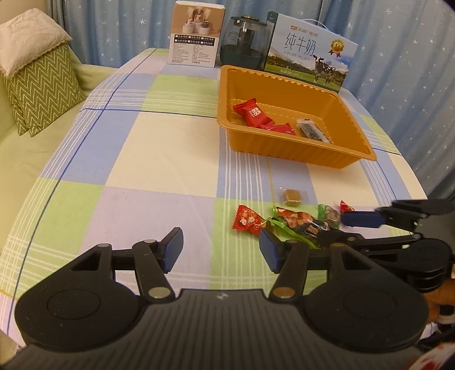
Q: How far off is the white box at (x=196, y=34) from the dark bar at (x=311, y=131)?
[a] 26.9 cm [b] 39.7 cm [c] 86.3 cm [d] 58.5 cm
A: [b] 39.7 cm
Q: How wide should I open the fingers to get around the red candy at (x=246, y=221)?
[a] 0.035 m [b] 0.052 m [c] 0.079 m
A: [a] 0.035 m
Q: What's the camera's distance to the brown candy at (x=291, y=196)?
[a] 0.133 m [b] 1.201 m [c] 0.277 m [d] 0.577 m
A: [c] 0.277 m
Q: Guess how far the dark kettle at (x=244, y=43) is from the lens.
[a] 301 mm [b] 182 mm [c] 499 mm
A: [c] 499 mm
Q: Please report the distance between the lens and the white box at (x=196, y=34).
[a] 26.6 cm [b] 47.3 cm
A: [b] 47.3 cm
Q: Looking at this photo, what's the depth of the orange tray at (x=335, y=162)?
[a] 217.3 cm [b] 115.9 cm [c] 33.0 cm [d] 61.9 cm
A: [c] 33.0 cm
